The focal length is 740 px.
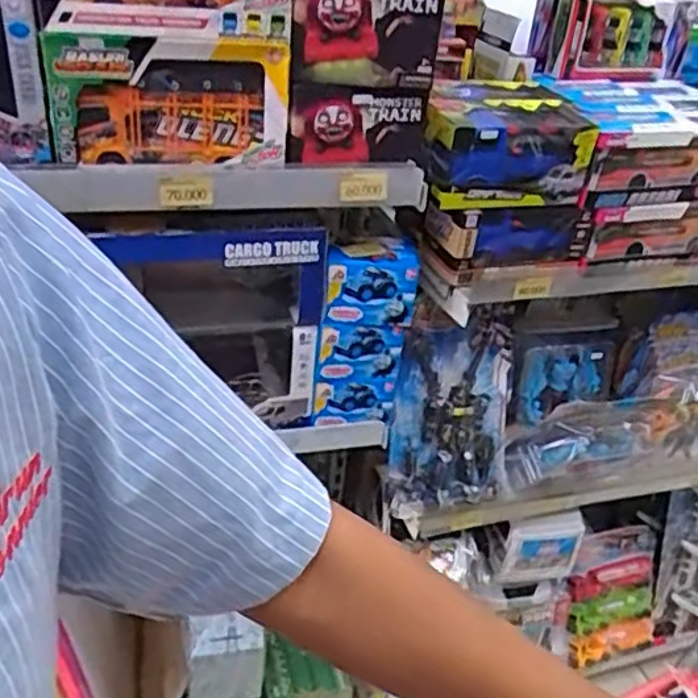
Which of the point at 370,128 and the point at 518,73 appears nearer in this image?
the point at 370,128

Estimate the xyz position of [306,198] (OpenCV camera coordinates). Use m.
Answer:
(-0.045, -0.158, 0.776)

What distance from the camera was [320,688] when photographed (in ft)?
4.192

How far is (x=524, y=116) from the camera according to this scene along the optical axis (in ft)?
2.826

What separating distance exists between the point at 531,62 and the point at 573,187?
0.252 metres

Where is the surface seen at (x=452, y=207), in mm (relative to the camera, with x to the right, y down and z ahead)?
(122, -166, 870)

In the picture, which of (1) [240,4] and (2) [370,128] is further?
(2) [370,128]

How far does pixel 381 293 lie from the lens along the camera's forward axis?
0.893 meters

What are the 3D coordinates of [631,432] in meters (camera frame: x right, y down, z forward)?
(0.403, 0.119, 1.056)

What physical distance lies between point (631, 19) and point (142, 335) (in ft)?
3.452

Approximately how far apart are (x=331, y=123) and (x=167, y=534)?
1.743 feet

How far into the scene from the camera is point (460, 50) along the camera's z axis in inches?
44.51

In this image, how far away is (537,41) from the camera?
3.634 ft

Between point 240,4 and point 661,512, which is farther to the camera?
point 661,512

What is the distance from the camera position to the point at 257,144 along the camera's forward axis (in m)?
0.750

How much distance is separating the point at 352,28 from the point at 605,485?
2.712ft

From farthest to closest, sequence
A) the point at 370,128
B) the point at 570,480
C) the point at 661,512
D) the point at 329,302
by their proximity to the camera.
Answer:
1. the point at 661,512
2. the point at 570,480
3. the point at 329,302
4. the point at 370,128

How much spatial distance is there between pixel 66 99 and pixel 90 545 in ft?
1.626

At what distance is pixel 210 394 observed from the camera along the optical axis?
0.331 m

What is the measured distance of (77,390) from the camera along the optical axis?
28.1cm

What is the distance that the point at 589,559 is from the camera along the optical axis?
144.0cm

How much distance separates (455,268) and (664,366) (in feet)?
1.400

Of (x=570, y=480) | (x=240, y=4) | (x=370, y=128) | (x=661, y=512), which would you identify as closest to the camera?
(x=240, y=4)
